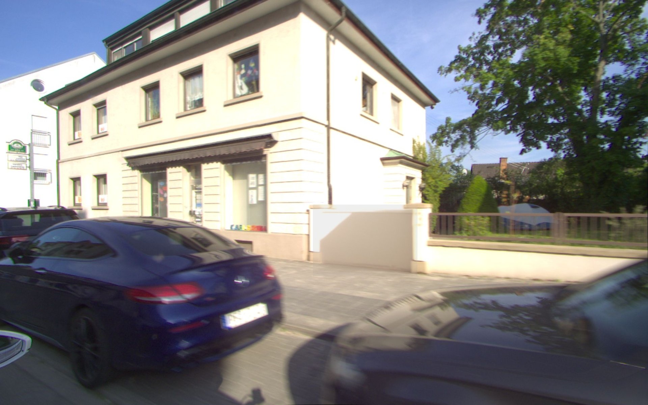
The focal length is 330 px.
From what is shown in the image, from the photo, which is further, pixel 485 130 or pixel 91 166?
pixel 485 130

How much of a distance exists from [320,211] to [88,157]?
13.6m

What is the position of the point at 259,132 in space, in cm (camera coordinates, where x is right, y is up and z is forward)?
(-191, 215, 972)

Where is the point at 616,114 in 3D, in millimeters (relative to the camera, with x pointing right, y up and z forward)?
(12474, 3845, 14156)

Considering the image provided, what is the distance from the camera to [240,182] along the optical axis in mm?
11131

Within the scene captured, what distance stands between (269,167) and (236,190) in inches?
89.6

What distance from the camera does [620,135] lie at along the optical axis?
1372 centimetres

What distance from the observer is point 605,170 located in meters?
13.8

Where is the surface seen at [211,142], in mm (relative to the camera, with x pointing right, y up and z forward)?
(-3544, 1991, 10416)

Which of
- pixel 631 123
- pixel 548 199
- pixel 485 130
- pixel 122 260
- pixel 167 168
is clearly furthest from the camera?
pixel 548 199

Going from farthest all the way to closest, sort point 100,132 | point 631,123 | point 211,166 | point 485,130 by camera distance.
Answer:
point 485,130 → point 100,132 → point 631,123 → point 211,166

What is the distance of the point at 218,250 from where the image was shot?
3.39 metres

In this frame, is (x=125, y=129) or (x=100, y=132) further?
(x=100, y=132)

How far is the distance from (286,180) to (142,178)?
25.3 ft

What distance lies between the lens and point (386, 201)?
13.3m

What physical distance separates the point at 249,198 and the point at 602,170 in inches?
591

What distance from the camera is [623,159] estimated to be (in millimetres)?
13476

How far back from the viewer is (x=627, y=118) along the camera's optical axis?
1335 centimetres

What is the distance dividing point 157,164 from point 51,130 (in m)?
19.6

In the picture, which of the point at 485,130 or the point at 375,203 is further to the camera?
the point at 485,130

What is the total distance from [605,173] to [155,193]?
2020 centimetres

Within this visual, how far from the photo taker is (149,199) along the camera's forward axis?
13867mm

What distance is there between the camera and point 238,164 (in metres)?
11.1
